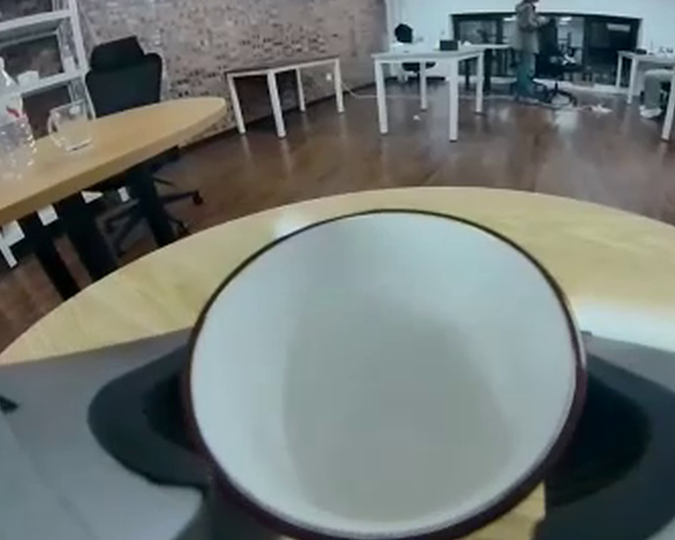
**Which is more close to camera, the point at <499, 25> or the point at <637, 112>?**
point at <637, 112>

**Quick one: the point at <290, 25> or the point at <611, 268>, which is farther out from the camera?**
point at <290, 25>

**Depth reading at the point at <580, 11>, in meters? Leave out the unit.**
2.60

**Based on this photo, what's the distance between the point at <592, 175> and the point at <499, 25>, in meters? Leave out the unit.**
4.08

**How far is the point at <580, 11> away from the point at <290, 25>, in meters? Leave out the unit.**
4.53

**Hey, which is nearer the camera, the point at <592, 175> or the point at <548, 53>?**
point at <592, 175>

